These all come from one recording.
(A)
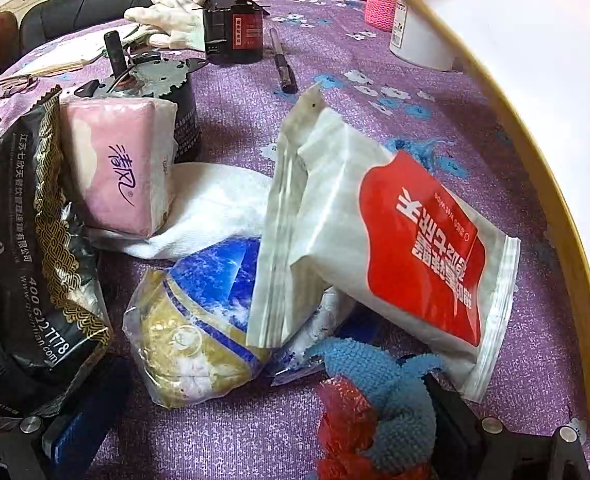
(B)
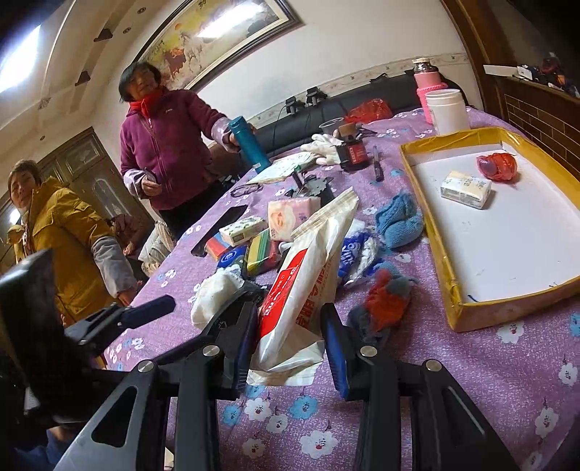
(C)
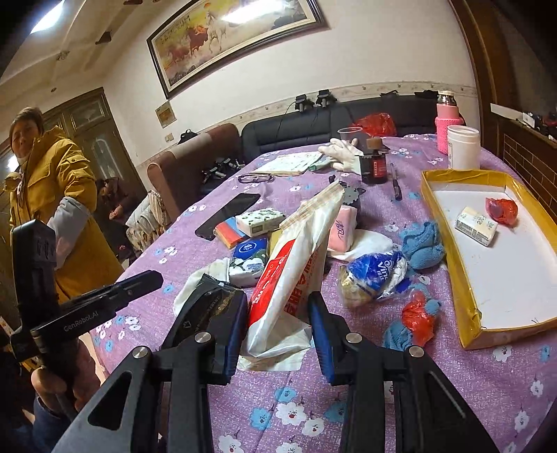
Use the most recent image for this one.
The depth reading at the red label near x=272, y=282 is 11 centimetres.
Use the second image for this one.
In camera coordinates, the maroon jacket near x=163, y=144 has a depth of 80 centimetres.
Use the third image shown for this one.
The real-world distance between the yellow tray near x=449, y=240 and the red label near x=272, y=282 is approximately 22 centimetres.
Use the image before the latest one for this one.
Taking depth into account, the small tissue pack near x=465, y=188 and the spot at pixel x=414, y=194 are 8 centimetres apart.
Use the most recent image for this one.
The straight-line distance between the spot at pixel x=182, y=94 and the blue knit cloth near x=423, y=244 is 260 centimetres.
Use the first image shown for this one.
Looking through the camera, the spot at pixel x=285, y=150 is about 9 centimetres away.
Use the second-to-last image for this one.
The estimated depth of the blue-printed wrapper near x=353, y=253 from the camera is 21 centimetres.
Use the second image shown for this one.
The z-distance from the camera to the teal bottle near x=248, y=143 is 70 centimetres.
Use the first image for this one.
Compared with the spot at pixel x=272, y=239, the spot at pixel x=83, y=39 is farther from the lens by 30 centimetres.
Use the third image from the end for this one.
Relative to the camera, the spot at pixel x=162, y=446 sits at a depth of 9 centimetres.
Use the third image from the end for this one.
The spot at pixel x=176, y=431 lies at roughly 9 centimetres from the camera.
